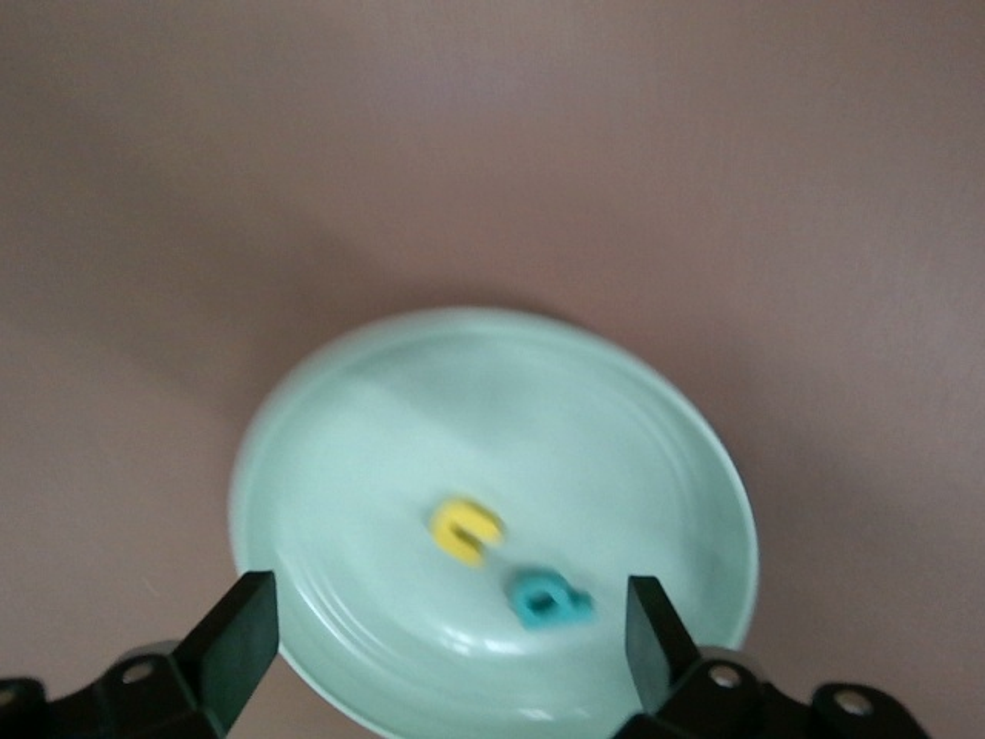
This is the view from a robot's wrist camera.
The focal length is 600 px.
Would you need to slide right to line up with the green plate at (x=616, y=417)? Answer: yep
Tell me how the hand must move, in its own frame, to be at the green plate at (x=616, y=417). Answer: right: 5.5 cm, then up: 3.6 cm, then forward: 5.8 cm
